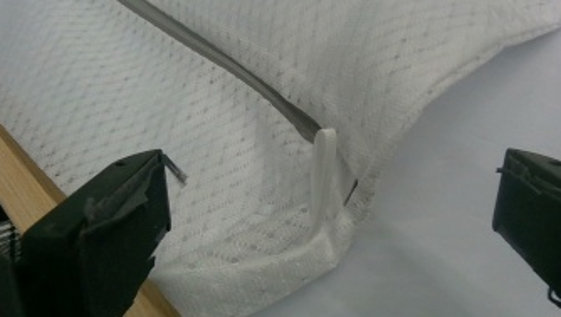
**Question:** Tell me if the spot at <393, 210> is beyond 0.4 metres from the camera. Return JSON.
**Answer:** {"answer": false}

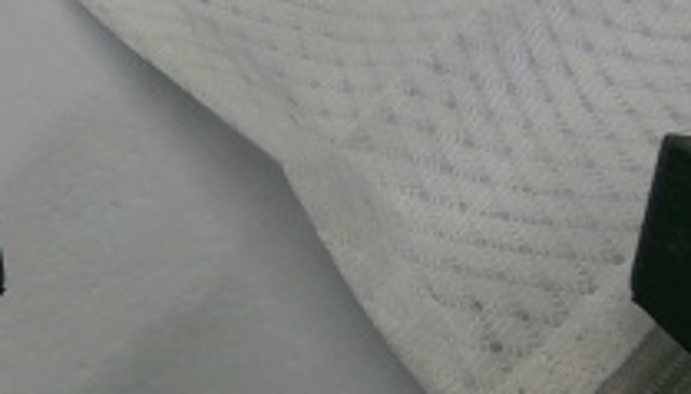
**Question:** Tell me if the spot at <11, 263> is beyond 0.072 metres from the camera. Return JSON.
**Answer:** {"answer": true}

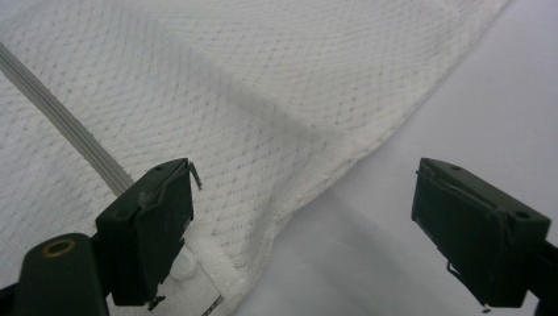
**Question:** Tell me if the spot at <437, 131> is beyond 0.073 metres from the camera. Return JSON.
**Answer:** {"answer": true}

